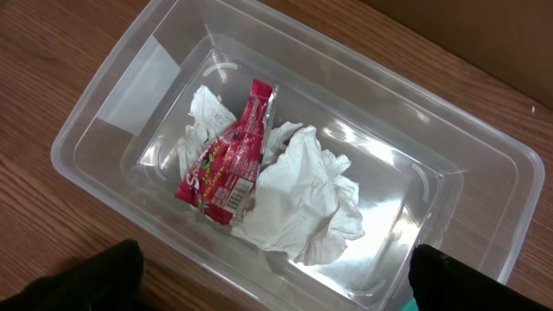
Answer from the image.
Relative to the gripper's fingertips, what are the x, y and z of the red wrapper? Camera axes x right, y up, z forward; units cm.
-4.7, 3.0, 17.2
